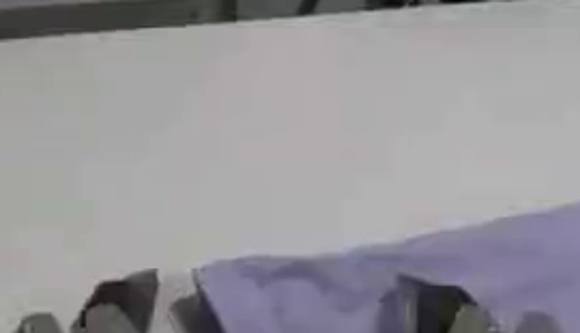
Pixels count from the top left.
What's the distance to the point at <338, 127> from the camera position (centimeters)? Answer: 34.6
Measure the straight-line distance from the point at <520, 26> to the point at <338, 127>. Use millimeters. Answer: 227
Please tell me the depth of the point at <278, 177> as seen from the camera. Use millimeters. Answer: 303
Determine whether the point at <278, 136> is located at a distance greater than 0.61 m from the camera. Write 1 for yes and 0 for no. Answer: 0
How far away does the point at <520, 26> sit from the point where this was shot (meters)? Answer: 0.507
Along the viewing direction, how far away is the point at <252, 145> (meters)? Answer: 0.326
